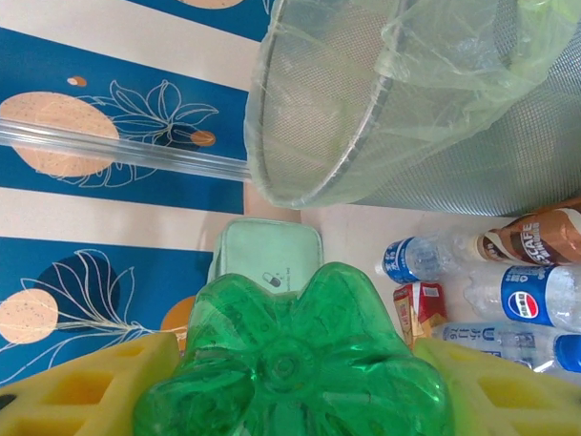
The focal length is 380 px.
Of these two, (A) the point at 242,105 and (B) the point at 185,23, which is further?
(A) the point at 242,105

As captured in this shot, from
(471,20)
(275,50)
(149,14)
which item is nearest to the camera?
(471,20)

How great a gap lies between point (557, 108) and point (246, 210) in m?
0.783

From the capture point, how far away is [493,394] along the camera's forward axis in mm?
68

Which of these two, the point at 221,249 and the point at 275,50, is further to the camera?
the point at 221,249

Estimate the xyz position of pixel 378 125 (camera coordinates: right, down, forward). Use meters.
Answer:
(0.052, -0.055, 0.221)

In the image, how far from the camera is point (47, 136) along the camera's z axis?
2.728 ft

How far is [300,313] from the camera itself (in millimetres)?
79

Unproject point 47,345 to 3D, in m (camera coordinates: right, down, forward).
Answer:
(-0.460, 0.242, 0.702)

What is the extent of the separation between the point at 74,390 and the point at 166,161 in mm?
919

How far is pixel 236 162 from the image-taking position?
3.295 ft

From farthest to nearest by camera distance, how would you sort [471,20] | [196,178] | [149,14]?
[196,178], [149,14], [471,20]

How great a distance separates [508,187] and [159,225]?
0.747 metres

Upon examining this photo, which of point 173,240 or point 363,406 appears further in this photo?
point 173,240

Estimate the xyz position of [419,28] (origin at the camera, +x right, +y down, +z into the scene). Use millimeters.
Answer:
(68, -100, 197)

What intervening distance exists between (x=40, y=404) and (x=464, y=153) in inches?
11.18

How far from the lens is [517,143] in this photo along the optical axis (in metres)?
0.285

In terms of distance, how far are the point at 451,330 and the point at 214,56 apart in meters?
0.594

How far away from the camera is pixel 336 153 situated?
1.475 feet

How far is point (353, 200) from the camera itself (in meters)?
0.302

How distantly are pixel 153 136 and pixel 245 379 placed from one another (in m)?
0.903

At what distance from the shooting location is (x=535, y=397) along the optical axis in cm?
7.1

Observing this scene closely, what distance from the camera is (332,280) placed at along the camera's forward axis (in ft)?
0.273
